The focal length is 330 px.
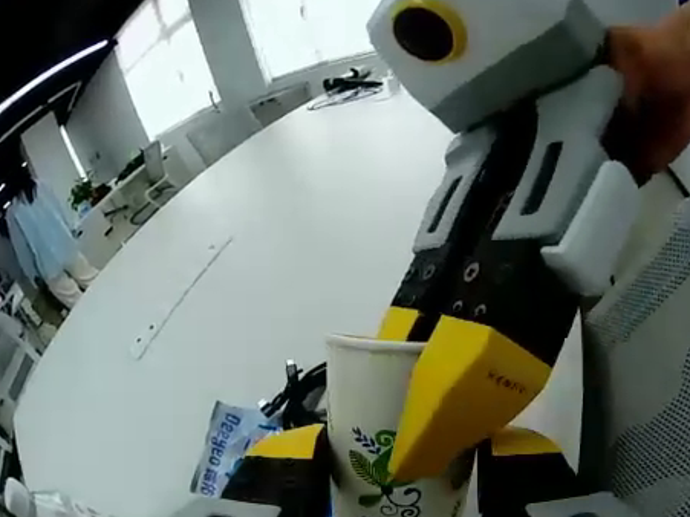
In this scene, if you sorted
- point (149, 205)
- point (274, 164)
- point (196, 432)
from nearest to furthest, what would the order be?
1. point (196, 432)
2. point (274, 164)
3. point (149, 205)

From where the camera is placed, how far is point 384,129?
83.4 centimetres

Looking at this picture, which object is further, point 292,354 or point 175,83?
point 175,83

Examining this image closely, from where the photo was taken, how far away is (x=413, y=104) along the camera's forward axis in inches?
39.15

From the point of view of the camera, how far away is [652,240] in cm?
16.5

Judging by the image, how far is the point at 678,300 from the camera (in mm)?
139

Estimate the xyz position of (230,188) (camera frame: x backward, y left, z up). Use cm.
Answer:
(-84.8, 32.3, 19.4)

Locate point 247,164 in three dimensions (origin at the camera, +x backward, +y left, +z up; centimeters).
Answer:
(-99.6, 32.7, 30.7)

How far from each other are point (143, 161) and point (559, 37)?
3826 millimetres

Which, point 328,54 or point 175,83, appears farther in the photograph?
point 175,83

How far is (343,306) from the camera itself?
0.36 m

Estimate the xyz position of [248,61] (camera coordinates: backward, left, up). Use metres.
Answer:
(-2.555, 0.984, 1.845)

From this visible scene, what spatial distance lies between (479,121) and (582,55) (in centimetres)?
5.3

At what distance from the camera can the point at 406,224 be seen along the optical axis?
0.45 m

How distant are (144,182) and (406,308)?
12.132 feet

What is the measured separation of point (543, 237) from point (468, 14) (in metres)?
0.07

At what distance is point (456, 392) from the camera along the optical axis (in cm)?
6.1

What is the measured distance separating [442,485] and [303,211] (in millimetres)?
535

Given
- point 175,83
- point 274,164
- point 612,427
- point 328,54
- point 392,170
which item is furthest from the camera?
point 175,83

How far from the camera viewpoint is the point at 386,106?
107.9cm

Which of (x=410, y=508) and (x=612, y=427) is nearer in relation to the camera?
(x=410, y=508)

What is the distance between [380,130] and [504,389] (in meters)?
0.87

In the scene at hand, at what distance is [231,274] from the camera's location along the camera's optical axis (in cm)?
49.7
